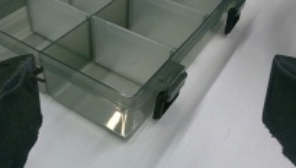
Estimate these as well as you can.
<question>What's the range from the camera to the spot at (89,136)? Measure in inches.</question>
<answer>7.6 in.</answer>
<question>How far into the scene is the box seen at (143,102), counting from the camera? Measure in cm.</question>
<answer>17.0 cm.</answer>
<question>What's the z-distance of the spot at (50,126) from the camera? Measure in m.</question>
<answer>0.195 m.</answer>
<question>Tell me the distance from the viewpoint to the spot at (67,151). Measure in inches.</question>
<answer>7.2 in.</answer>
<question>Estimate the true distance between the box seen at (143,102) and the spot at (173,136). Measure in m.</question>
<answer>0.043 m.</answer>
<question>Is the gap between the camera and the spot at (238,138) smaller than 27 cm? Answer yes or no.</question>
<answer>Yes.</answer>
